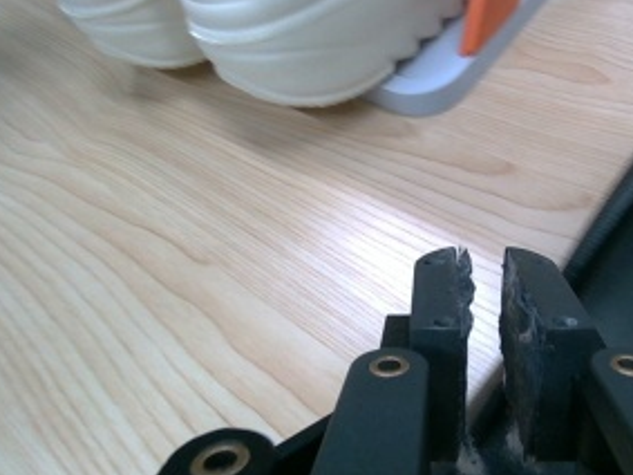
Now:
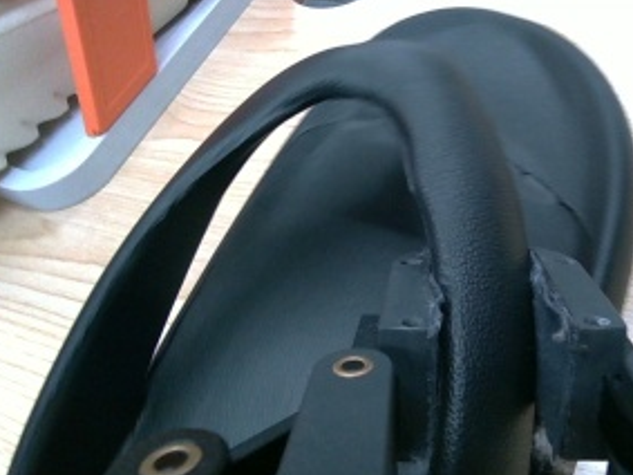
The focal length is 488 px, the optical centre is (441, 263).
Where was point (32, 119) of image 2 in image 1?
[419, 35]
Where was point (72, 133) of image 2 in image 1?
[442, 51]
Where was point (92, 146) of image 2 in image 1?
[463, 65]
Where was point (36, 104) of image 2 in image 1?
[427, 21]
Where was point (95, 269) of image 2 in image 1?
[460, 172]
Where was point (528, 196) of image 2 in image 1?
out of view
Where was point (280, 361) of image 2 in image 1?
out of view
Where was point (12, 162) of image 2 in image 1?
[397, 69]
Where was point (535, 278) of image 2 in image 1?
moved
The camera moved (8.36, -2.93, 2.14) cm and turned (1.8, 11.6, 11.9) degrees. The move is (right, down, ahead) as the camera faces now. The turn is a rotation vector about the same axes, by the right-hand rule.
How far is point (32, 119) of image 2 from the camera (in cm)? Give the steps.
Match in image 1: (419, 35)
Lens distortion: small
With the camera's turn undone = (419, 35) rotated by (-1.8, -11.6, -11.9) degrees = (272, 65)
Shift in x = 272 - 32 = 240 px
Pixels from centre = 272 - 441 = -169 px
Depth = (focal length * move right - pixels from centre * move ahead) / shift = (488 * 8.36 - (-169) * 2.14) / 240 = (4079.68 - (-361.66)) / 240 = 4441.34 / 240 = 18.5 cm
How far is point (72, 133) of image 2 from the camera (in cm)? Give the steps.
Match in image 1: (442, 51)
Lens distortion: small
With the camera's turn undone = (442, 51) rotated by (-1.8, -11.6, -11.9) degrees = (300, 78)
Shift in x = 300 - 72 = 228 px
Pixels from centre = 300 - 441 = -141 px
Depth = (focal length * move right - pixels from centre * move ahead) / shift = (488 * 8.36 - (-141) * 2.14) / 228 = (4079.68 - (-301.74)) / 228 = 4381.42 / 228 = 19.2 cm
